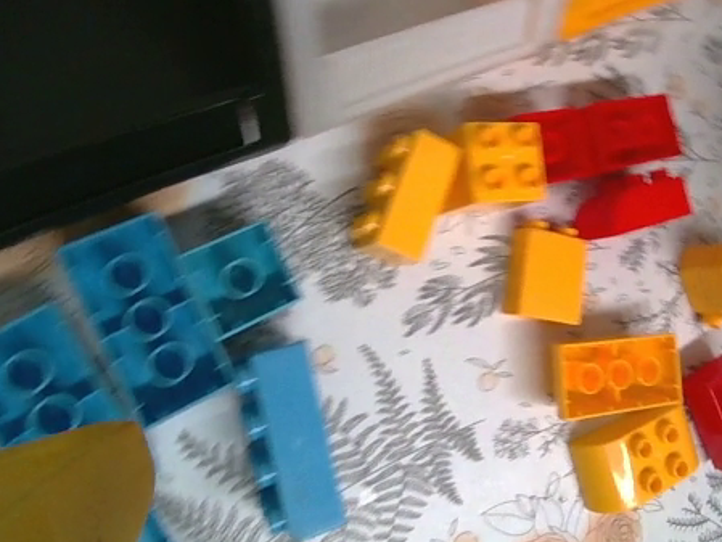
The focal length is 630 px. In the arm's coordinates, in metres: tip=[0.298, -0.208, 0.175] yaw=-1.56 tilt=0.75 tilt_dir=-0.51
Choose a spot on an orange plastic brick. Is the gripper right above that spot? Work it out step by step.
Orange plastic brick: pixel (602, 377)
Where the gripper would land: (298, 385)
Offset right in the picture ≈ 0.132 m
Offset up in the picture ≈ -0.004 m
Picture right, in the arm's axes = (cos(yaw), sin(yaw)) = (cos(-1.56), sin(-1.56)) = (0.011, -1.000)
Picture up, in the arm's axes = (-sin(yaw), cos(yaw)) = (1.000, 0.011)
Move = offset right · picture right + offset up · picture up = 0.132 · (0.011, -1.000) + (-0.004) · (1.000, 0.011) = (-0.003, -0.132) m
Target = tip + move = (0.298, -0.208) + (-0.003, -0.132) = (0.295, -0.340) m
Length of the move = √((-0.003)² + (-0.132)²) = 0.132 m
Lined up (within 0.02 m)? 0.132 ≥ 0.02, so no
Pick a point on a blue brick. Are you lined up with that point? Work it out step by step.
Blue brick: pixel (238, 272)
Where the gripper would land: (298, 385)
Offset right in the picture ≈ -0.020 m
Offset up in the picture ≈ 0.038 m
Picture right, in the arm's axes = (cos(yaw), sin(yaw)) = (cos(-1.56), sin(-1.56)) = (0.011, -1.000)
Picture up, in the arm's axes = (-sin(yaw), cos(yaw)) = (1.000, 0.011)
Move = offset right · picture right + offset up · picture up = -0.020 · (0.011, -1.000) + 0.038 · (1.000, 0.011) = (0.038, 0.020) m
Target = tip + move = (0.298, -0.208) + (0.038, 0.020) = (0.336, -0.188) m
Length of the move = √(0.038² + 0.020²) = 0.043 m
Lined up (within 0.02 m)? 0.043 ≥ 0.02, so no
